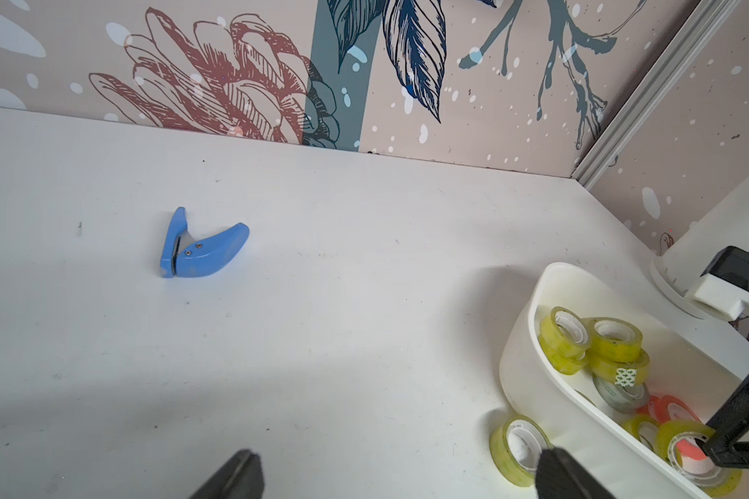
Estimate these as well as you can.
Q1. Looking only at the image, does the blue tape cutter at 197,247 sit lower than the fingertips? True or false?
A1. false

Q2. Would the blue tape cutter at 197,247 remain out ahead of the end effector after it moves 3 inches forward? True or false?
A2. true

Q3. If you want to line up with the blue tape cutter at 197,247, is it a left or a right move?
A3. left

